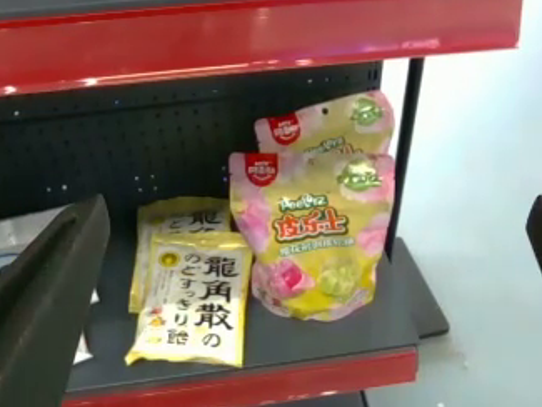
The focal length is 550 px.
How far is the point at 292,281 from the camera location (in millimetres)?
624

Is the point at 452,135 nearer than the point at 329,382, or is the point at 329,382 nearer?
the point at 329,382

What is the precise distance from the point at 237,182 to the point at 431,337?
0.855m

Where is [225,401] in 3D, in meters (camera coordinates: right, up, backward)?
(-0.051, -0.228, -0.619)

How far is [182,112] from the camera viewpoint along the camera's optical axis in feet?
2.370

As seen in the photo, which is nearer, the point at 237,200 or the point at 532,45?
the point at 237,200

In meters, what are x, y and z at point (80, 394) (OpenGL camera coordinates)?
(-0.209, -0.212, -0.596)

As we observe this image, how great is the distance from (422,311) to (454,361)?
140 mm

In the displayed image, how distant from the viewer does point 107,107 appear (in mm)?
701

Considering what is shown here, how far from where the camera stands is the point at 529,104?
1.857m

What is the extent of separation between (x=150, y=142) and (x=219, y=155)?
0.096 meters

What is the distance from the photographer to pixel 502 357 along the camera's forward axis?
1.228 meters

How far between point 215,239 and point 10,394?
0.649 meters

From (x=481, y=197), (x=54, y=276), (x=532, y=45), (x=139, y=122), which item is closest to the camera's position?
(x=54, y=276)

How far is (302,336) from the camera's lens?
0.643 m

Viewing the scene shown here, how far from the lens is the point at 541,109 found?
6.048 feet

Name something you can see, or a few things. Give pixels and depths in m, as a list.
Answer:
- pink pouch (317, 217): 0.591 m

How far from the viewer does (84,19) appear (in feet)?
1.026
